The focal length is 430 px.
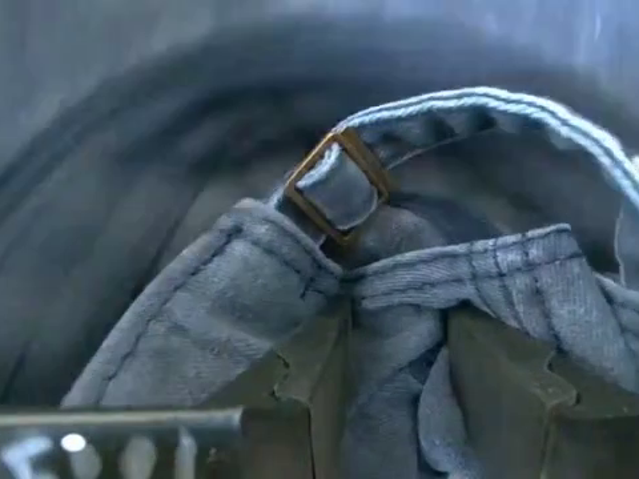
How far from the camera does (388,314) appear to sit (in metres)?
0.10

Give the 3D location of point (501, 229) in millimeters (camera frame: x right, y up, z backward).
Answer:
(47, 3, -107)

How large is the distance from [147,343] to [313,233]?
4.6 centimetres

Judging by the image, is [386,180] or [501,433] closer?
[501,433]

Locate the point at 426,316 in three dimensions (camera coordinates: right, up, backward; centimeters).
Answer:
(2.5, -1.8, -9.9)

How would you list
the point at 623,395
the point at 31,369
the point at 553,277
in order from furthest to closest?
the point at 31,369 → the point at 553,277 → the point at 623,395

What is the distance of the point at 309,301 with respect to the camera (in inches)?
4.15

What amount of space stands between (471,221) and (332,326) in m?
0.05

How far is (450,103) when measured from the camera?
9.4cm

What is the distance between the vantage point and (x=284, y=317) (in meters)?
0.10

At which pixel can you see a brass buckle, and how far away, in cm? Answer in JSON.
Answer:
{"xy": [337, 186], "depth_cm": 10.4}

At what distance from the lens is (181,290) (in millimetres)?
102

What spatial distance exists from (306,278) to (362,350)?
0.071ft

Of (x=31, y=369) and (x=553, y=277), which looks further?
(x=31, y=369)

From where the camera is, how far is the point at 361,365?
4.00 inches

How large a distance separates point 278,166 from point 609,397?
0.10 metres

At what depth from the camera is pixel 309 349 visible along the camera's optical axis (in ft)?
0.25

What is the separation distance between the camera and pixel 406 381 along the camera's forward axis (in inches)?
3.90
